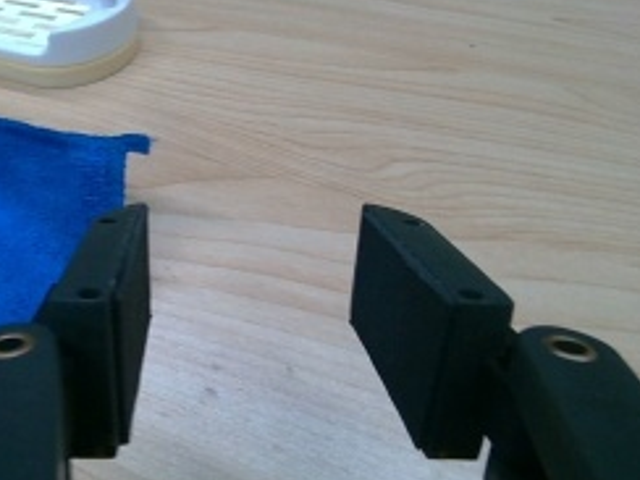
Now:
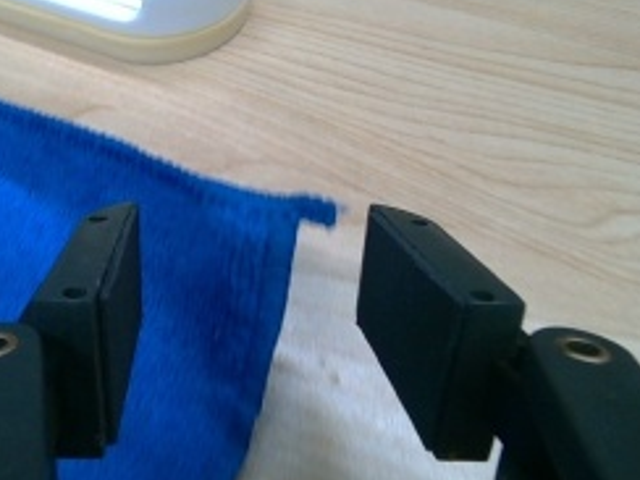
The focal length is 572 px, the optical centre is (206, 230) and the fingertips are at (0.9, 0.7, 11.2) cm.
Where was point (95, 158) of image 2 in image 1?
[3, 137]
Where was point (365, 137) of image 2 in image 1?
[217, 125]
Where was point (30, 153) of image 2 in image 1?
out of view
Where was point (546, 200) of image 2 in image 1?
[345, 156]
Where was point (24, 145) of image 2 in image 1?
out of view
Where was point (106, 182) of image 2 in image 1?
[12, 154]
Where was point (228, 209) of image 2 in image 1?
[82, 150]
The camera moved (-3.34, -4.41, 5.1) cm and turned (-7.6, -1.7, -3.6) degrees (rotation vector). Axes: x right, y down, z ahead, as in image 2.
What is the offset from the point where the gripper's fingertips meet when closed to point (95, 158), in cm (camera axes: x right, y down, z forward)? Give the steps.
Same point in image 1: (3, 137)
Lens distortion: small
Without the rotation = (3, 137) rotated by (7.6, 1.7, 3.6) degrees = (24, 46)
Shift in y = 46 − 158 = -112 px
Pixels from centre = 46 − 230 = -184 px
Depth = (focal length × move down − pixels from centre × move ahead) ÷ shift = (572 × (-4.41) − (-184) × 5.1) ÷ (-112) = (-2522.52 − (-938.4)) ÷ (-112) = -1584.12 ÷ (-112) = 14.1 cm
Right of the camera = (x − centre x) × depth ÷ focal length = (95 − 206) × 14.1 ÷ 572 = -2.7 cm
Down from the camera = (y − centre y) × depth ÷ focal length = (158 − 230) × 14.1 ÷ 572 = -1.8 cm
Offset = (right, down, depth) − fingertips = (-2.7, -1.8, 14.1) − (0.9, 0.7, 11.2) = (-3.6, -2.5, 2.9) cm
Between the fingers? no
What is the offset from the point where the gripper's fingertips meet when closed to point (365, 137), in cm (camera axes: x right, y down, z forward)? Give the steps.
Same point in image 1: (217, 125)
Lens distortion: small
Without the rotation = (217, 125) rotated by (7.6, 1.7, 3.6) degrees = (244, 45)
Shift in x = 244 − 365 = -121 px
Pixels from centre = 244 − 206 = 38 px
Depth = (focal length × move right − pixels from centre × move ahead) ÷ shift = (572 × (-3.34) − 38 × 5.1) ÷ (-121) = (-1910.48 − 193.8) ÷ (-121) = -2104.28 ÷ (-121) = 17.4 cm
Right of the camera = (x − centre x) × depth ÷ focal length = (365 − 206) × 17.4 ÷ 572 = 4.8 cm
Down from the camera = (y − centre y) × depth ÷ focal length = (137 − 230) × 17.4 ÷ 572 = -2.8 cm
Offset = (right, down, depth) − fingertips = (4.8, -2.8, 17.4) − (0.9, 0.7, 11.2) = (3.9, -3.5, 6.2) cm
Between the fingers? no
